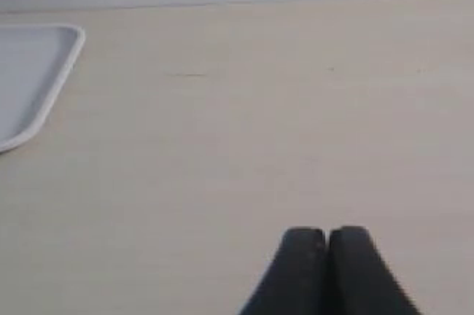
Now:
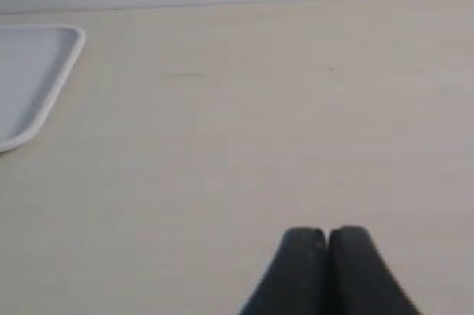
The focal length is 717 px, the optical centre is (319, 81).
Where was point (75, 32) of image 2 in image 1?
[74, 32]
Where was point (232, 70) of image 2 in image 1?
[231, 70]
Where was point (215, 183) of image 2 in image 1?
[213, 183]
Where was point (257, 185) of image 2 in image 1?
[256, 186]
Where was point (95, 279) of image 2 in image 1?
[93, 279]
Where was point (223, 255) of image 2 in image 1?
[222, 256]
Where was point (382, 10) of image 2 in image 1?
[382, 10]
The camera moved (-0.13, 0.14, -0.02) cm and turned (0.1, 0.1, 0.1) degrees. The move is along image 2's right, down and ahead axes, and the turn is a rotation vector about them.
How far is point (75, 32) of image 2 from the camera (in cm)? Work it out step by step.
Match in image 1: (74, 32)
Lens distortion: small
Corrected for the turn = (74, 32) rotated by (-0.1, -0.1, -0.1) degrees = (73, 34)
Parallax in x = 73 - 75 = -2 px, too small to triangulate
Depth ~ 62.9 cm
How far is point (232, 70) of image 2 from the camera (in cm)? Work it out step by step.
Match in image 1: (231, 70)
Lens distortion: small
Corrected for the turn = (231, 70) rotated by (-0.1, -0.1, -0.1) degrees = (230, 71)
Parallax in x = 230 - 232 = -2 px, too small to triangulate
Depth ~ 58.2 cm
